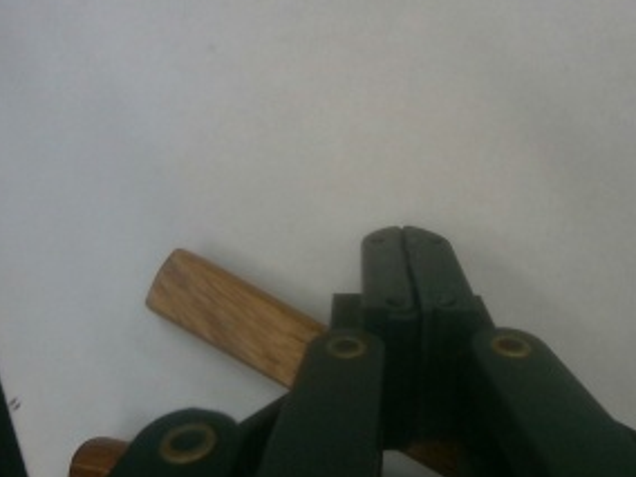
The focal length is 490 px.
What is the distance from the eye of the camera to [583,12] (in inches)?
4.59

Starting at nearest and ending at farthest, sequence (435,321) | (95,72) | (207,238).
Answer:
(435,321), (207,238), (95,72)

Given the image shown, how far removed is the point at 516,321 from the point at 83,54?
0.143 metres

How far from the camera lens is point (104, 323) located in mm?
127

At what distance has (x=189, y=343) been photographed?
120mm

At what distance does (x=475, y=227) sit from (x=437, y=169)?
0.017 m

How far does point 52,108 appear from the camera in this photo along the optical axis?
148 mm

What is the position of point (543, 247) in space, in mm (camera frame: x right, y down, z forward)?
(51, 2, 106)

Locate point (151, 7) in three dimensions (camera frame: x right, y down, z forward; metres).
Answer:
(-0.050, -0.069, 0.149)

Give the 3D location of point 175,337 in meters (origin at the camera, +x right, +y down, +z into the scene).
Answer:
(-0.034, 0.024, 0.121)

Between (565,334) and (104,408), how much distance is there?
0.108 meters

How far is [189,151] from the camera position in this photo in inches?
5.26

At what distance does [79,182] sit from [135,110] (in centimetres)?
2.5

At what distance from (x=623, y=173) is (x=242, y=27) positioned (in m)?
0.107

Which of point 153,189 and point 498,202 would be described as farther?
point 153,189

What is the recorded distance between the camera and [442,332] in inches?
2.75

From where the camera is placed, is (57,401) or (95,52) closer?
(57,401)

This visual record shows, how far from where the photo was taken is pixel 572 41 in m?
0.115

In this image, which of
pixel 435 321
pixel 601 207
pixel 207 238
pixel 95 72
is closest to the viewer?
pixel 435 321

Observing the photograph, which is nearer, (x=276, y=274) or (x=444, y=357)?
(x=444, y=357)

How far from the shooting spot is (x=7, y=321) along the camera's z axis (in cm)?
13.4

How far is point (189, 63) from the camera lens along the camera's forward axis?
141 millimetres

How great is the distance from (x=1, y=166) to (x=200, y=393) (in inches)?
3.60
